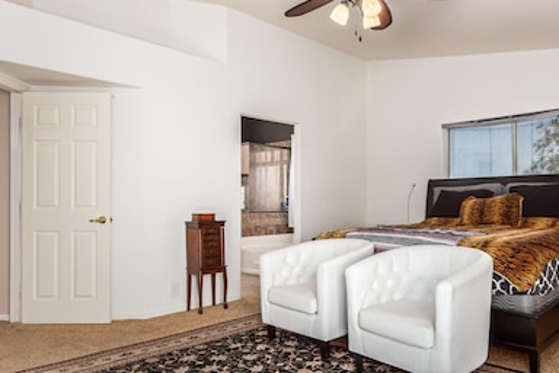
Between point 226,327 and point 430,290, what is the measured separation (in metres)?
1.82

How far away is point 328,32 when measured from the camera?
16.8ft

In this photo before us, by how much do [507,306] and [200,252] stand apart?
9.04 ft

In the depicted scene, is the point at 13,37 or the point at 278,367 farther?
the point at 13,37

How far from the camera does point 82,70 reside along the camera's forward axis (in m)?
3.96

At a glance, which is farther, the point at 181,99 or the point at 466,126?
the point at 466,126

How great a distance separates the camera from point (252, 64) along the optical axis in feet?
16.4

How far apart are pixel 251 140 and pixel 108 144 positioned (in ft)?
6.93

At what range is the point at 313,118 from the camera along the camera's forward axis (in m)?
5.58

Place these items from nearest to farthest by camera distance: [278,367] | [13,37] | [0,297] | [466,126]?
[278,367]
[13,37]
[0,297]
[466,126]

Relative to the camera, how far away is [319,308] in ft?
9.53

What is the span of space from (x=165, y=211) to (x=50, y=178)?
970 millimetres

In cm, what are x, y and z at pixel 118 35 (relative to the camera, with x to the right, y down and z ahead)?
(-133, -128, 415)

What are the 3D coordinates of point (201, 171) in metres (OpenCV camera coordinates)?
(-0.74, -0.14, 4.65)

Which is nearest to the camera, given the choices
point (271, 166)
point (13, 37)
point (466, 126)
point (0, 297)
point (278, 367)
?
point (278, 367)

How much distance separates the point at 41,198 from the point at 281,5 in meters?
2.77

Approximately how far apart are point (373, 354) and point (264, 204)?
211 inches

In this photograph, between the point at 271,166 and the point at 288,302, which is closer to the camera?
the point at 288,302

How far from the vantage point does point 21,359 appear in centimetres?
327

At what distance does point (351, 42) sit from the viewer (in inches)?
212

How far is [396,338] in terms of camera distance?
7.67 feet

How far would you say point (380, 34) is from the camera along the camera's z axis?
15.8 ft

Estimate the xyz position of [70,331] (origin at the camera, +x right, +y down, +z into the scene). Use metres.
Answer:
(-1.67, 1.19, 3.92)
